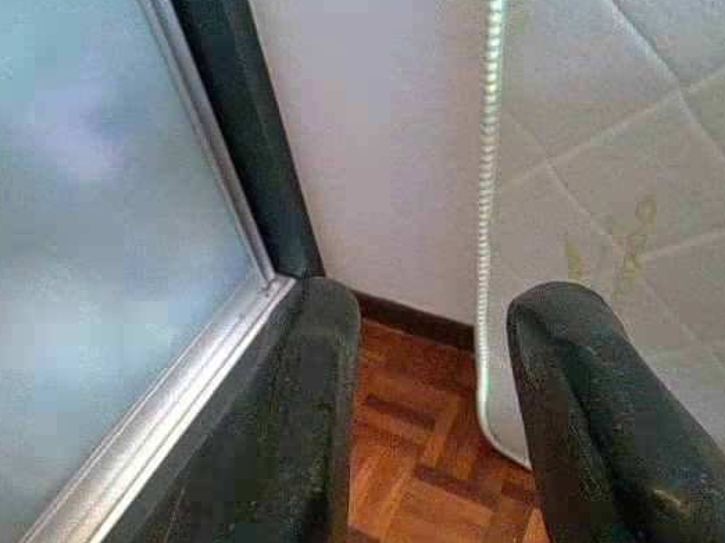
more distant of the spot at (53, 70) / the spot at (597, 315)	The spot at (53, 70).
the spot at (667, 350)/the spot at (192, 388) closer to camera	The spot at (667, 350).
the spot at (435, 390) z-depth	875 mm.
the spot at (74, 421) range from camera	703 mm.
